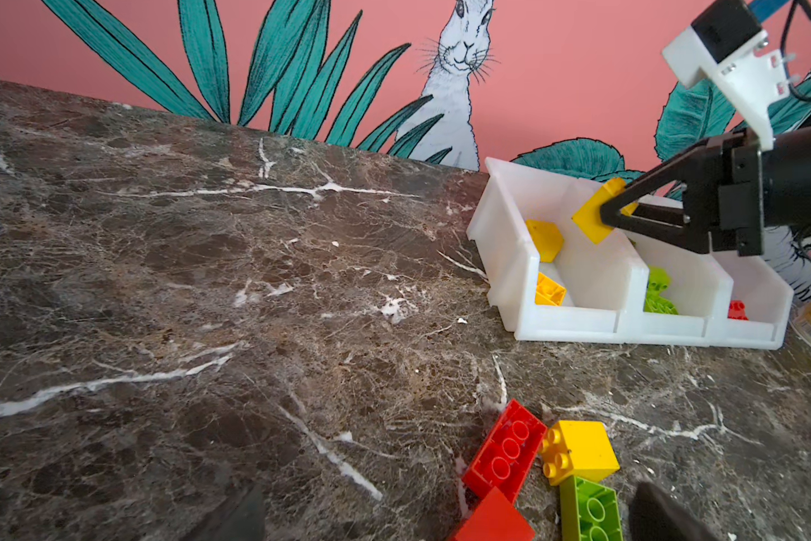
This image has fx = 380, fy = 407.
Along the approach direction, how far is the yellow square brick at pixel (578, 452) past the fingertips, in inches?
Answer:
About 4.7 in
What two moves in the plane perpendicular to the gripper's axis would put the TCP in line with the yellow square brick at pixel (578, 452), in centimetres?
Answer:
Right: 9.1 cm and down: 12.0 cm
